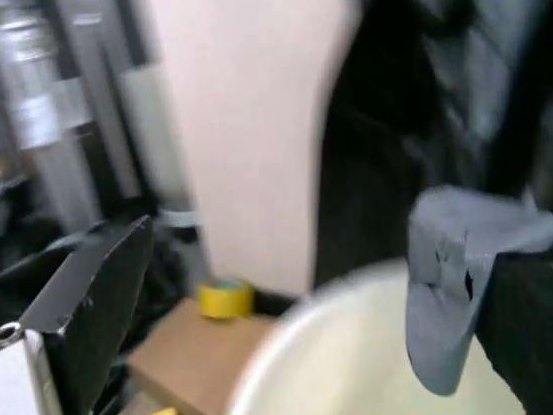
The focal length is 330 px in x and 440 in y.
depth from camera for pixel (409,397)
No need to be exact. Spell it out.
thirty-one centimetres
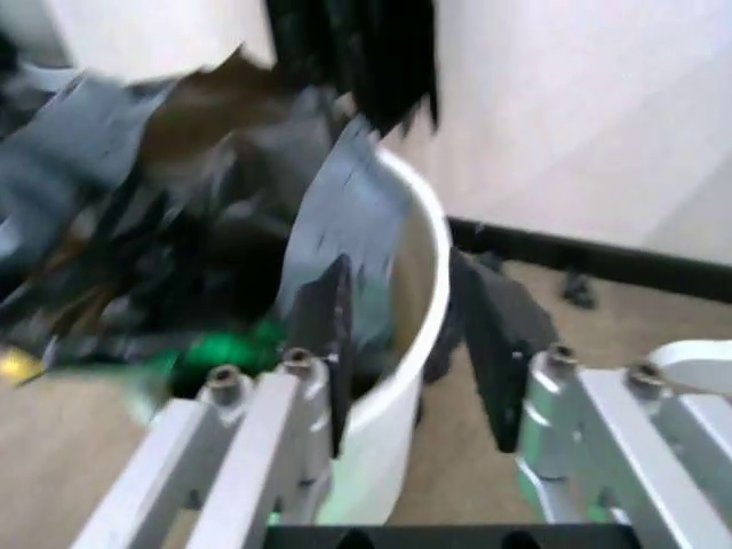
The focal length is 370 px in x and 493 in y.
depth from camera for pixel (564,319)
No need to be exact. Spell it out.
fifty-seven centimetres
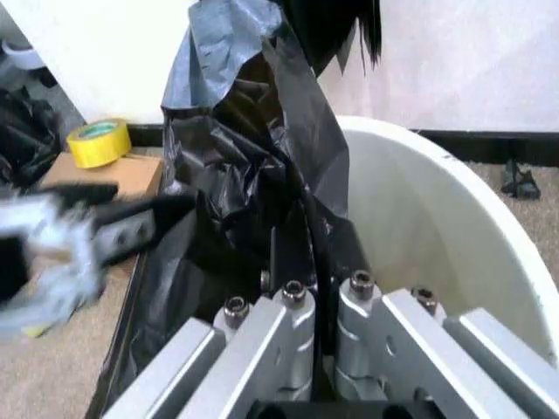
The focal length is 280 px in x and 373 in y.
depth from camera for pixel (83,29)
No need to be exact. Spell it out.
fifty-five centimetres
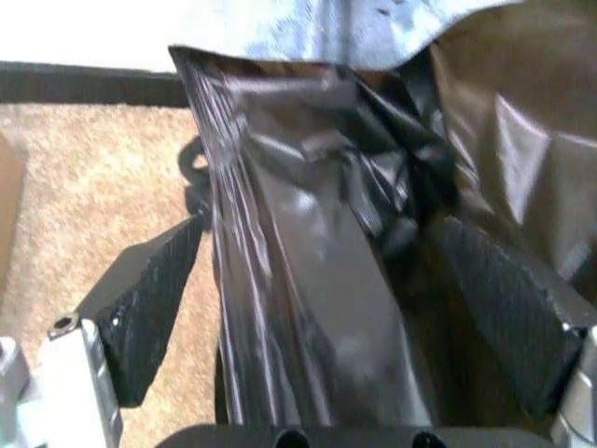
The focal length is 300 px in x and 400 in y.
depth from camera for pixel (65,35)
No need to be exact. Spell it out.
thirty-seven centimetres
